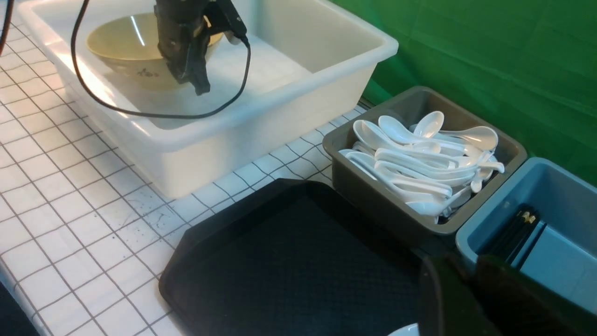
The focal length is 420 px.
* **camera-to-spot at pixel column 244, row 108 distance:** 0.569m.
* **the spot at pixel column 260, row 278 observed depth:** 0.553m.
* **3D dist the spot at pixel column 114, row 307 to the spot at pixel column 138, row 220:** 0.133m.
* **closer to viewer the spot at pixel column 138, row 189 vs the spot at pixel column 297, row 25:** The spot at pixel column 138, row 189.
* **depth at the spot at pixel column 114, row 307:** 0.495m.
